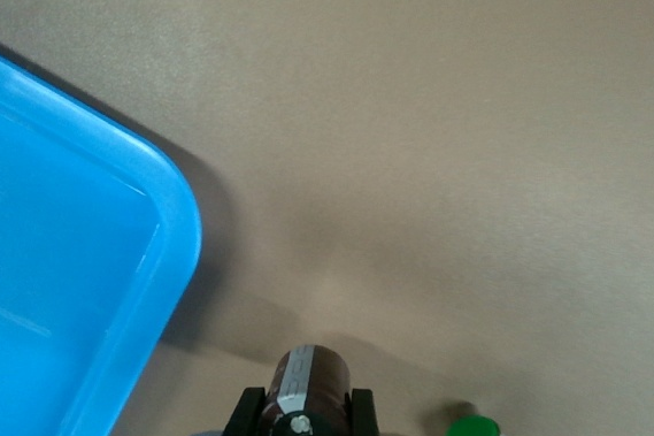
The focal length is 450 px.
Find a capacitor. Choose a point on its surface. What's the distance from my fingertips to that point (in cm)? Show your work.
Where the fingertips would meet: pixel (306, 431), depth ≈ 16.4 cm
Capacitor: pixel (308, 396), depth ≈ 13.9 cm
Forward = object depth - fingertip depth = 13.9 - 16.4 = -2.5 cm
Right of the fingertips ≈ 0.2 cm
Down from the fingertips ≈ -2.0 cm
Straight-line distance = sqrt(forward^2 + right^2 + down^2) = sqrt((-2.5)^2 + 0.2^2 + (-2.0)^2) = 3.2 cm
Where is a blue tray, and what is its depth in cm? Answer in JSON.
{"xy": [55, 281], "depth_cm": 19.4}
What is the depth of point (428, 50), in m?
0.178
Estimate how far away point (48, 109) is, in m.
0.149
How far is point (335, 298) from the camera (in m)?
0.201
